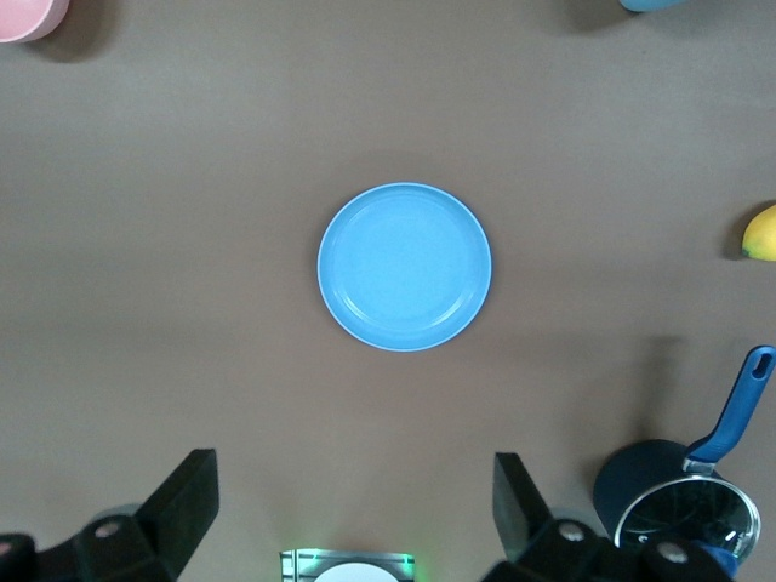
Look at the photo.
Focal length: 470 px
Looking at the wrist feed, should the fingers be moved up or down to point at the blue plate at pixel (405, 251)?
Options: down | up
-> up
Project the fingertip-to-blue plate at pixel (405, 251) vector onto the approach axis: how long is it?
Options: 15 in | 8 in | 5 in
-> 15 in
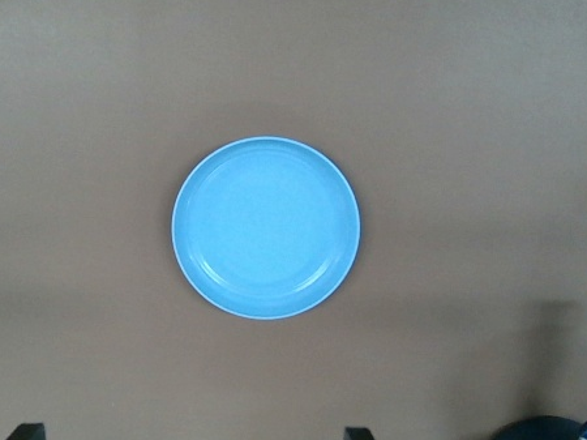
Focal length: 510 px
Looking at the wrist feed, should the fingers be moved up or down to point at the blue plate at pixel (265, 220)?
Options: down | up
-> up
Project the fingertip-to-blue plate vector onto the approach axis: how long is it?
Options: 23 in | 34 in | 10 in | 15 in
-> 15 in
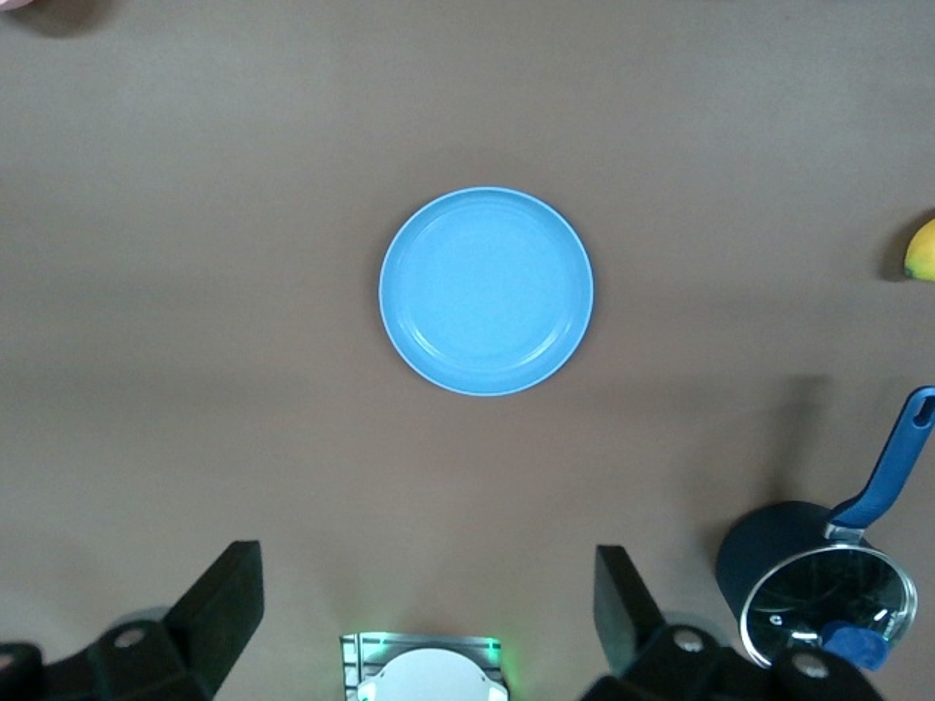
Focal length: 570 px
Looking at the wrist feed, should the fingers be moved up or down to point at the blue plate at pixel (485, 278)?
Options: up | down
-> up
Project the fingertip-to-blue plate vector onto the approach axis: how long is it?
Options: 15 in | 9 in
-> 15 in
